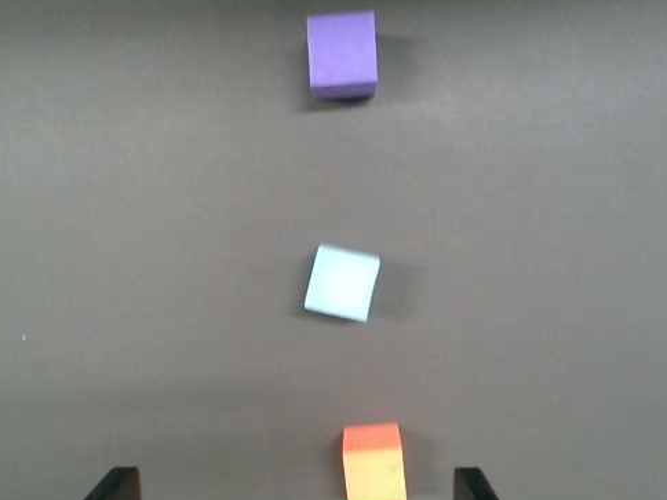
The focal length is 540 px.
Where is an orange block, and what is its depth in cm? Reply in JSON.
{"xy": [374, 466], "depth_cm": 53.8}
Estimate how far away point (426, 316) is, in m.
0.570
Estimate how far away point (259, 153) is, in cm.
55.6
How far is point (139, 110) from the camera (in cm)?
55.7
